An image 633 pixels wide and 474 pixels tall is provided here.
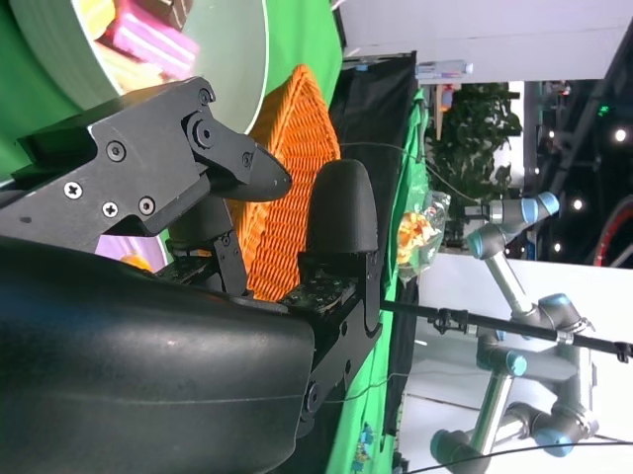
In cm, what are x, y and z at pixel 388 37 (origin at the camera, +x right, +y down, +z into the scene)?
(48.3, -143.7, 275.2)

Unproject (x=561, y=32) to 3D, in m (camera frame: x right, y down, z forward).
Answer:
(1.527, -1.300, 2.417)

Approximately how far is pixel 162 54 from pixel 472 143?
5.170 meters

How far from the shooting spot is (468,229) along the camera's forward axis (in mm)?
1631

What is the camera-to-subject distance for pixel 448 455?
1.385 meters

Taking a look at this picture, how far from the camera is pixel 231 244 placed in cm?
17.0

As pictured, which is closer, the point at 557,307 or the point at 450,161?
the point at 557,307

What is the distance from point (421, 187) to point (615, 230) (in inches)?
229.41

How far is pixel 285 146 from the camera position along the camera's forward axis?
0.572 m

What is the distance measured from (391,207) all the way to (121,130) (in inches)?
39.65

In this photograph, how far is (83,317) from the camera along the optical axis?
6.4 centimetres

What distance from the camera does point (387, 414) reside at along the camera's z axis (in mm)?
1213

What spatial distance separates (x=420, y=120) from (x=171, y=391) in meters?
1.299

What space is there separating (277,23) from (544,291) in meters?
1.870

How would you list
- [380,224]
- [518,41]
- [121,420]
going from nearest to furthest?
[121,420] < [380,224] < [518,41]

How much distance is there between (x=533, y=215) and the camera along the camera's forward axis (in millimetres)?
1200

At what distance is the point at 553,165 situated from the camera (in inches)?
226.75

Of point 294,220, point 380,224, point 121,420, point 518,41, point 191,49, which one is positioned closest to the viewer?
point 121,420

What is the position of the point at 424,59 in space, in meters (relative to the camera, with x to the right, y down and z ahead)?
(0.773, -1.317, 2.850)

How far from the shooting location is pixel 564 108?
557.4 centimetres

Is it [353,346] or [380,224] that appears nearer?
[353,346]

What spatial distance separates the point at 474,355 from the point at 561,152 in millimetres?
5310

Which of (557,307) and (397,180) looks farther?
(557,307)
